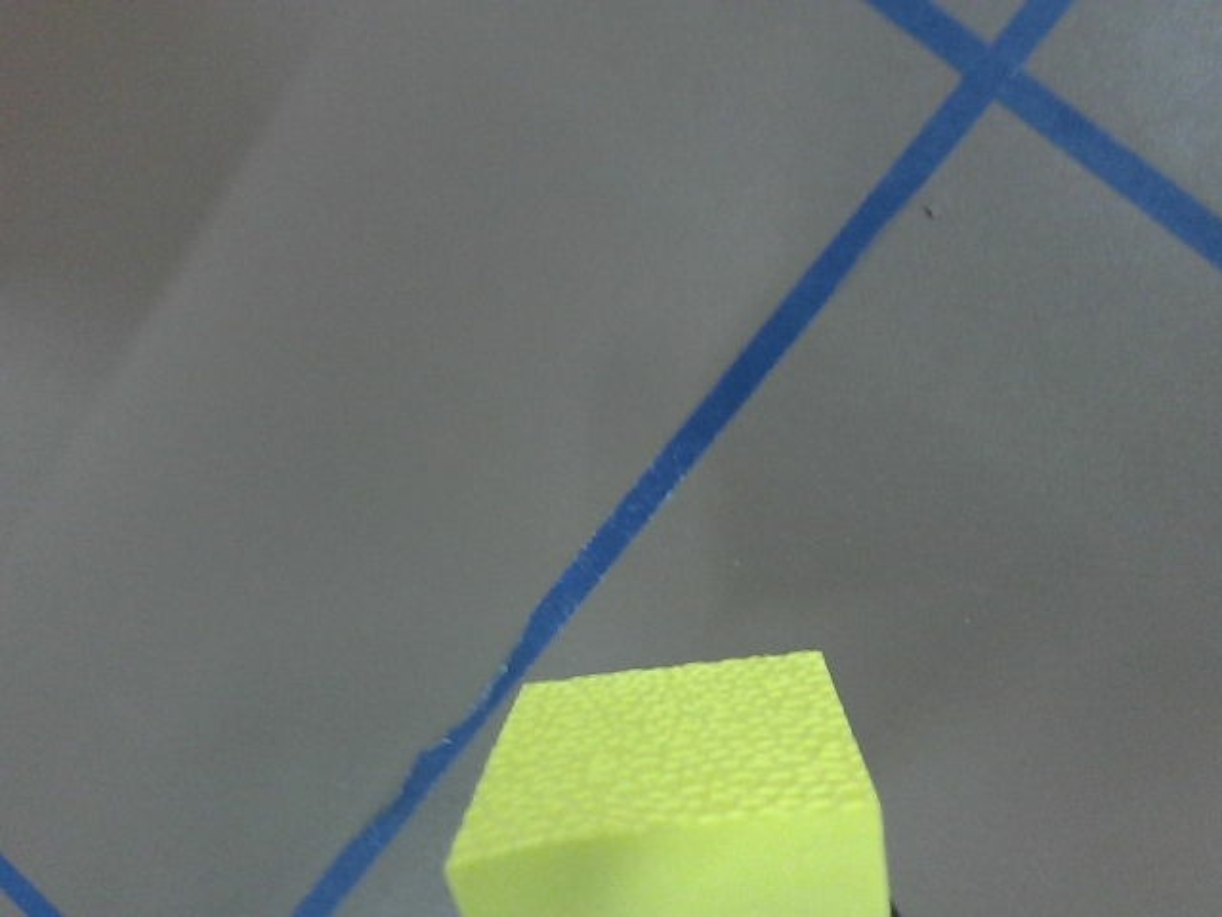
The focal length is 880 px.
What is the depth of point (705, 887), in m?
0.125
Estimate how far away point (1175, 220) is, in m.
0.234
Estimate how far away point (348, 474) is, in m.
0.278
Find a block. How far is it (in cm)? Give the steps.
Pixel: (652, 820)
Edge pixels: (480, 784), (871, 784)
Size in the image = 871 - 480 = 391 px
True size ~ 6.3 cm
Distance = focal length * true size / size in the image = 880 * 6.3 / 391 = 14.2 cm
